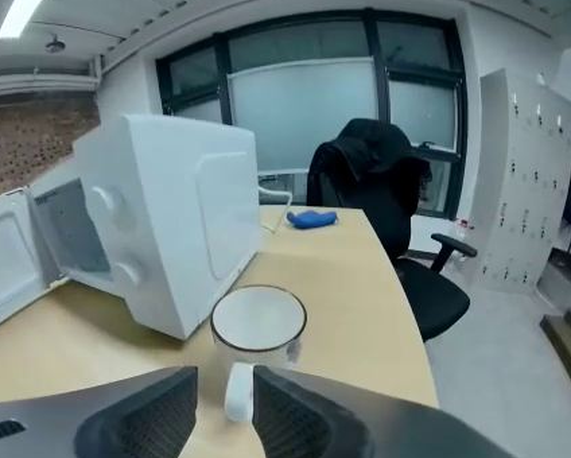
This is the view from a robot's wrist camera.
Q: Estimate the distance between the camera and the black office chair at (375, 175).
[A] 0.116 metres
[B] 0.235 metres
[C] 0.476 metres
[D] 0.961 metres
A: D
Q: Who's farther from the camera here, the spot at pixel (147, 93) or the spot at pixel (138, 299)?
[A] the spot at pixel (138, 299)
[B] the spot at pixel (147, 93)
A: B
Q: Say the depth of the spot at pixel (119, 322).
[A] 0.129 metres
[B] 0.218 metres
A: B
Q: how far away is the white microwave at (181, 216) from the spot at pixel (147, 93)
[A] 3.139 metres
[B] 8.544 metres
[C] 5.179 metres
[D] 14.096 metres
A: A
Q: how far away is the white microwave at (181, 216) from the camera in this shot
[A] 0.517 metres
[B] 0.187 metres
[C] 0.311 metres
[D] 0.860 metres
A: B
